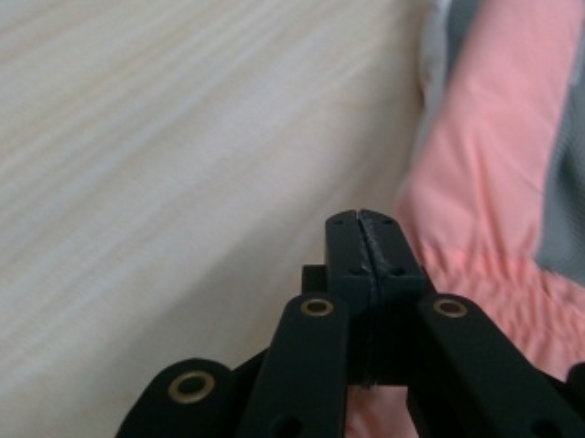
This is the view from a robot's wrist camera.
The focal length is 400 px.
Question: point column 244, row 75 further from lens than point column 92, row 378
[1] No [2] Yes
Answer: 2

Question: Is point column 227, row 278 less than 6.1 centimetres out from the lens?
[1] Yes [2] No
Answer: 2

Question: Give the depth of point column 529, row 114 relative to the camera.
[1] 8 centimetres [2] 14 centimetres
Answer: 2

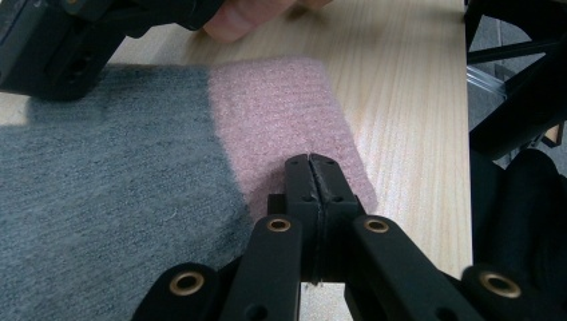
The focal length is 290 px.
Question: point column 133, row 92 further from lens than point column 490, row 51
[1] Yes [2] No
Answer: 2

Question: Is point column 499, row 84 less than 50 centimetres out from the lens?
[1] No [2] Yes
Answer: 1

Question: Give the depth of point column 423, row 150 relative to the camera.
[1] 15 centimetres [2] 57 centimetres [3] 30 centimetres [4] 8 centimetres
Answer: 1

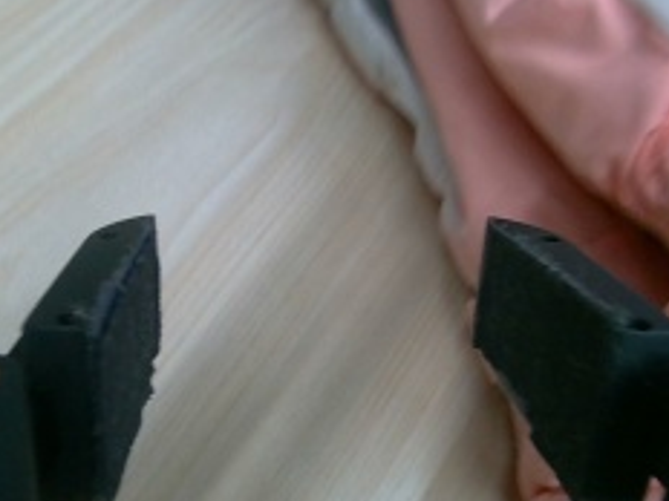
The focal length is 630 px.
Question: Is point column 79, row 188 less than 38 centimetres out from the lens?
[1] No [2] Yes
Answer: 2

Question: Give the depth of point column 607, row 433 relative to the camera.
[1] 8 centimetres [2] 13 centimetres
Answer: 1

